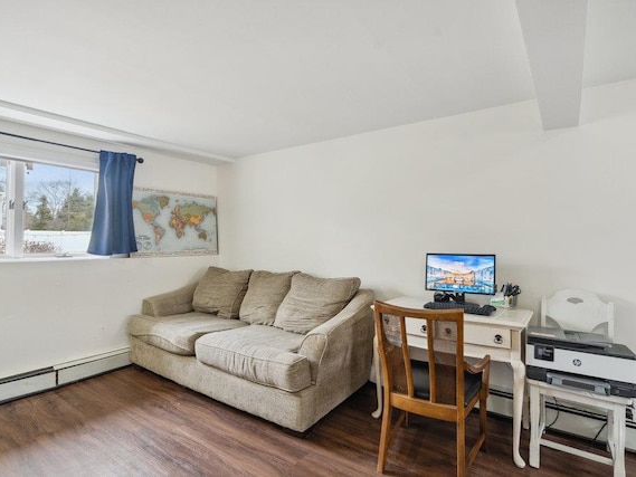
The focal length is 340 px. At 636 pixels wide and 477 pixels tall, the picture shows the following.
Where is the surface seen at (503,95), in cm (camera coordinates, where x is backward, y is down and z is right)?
(-219, -95, 124)

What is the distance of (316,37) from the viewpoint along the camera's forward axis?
63.7 inches

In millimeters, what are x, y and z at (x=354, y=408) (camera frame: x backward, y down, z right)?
(-2509, 1271, 280)

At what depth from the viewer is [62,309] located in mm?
3028

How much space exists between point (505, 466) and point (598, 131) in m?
2.08

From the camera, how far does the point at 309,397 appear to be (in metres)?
2.15

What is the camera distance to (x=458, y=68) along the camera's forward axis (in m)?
1.87

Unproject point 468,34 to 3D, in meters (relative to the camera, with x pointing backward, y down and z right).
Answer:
(-1.55, -0.96, 0.71)

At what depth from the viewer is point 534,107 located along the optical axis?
2225 millimetres

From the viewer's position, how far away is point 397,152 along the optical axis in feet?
9.30

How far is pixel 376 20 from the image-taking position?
4.87ft

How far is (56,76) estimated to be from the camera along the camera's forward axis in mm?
2051

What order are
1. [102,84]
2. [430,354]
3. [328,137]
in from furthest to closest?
[328,137], [102,84], [430,354]

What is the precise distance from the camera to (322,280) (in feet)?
9.83

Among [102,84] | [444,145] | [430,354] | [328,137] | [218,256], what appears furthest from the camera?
[218,256]

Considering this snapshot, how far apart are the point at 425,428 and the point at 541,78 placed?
217 cm

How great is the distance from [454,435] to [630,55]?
7.84ft

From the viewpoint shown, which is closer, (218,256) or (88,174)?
(88,174)

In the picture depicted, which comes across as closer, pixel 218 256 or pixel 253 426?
pixel 253 426

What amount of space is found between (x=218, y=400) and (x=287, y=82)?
2.31m

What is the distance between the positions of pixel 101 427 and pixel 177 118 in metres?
2.27

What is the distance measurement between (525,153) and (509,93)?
42 cm

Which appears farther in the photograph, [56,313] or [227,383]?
[56,313]
